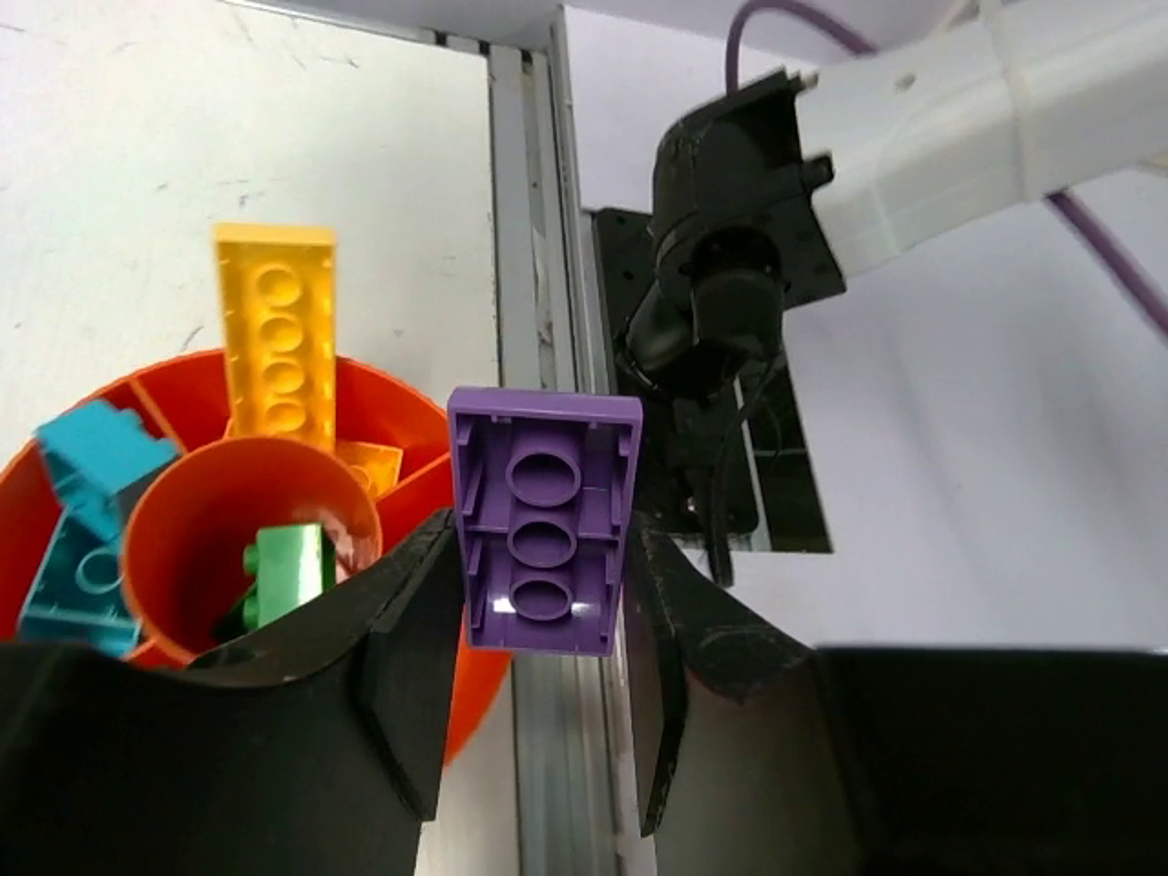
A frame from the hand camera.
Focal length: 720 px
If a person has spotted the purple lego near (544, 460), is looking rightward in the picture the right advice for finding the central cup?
no
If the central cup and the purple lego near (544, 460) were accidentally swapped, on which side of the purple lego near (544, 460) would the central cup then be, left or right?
right
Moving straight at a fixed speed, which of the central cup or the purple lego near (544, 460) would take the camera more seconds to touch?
the central cup
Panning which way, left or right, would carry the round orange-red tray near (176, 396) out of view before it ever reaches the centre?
right
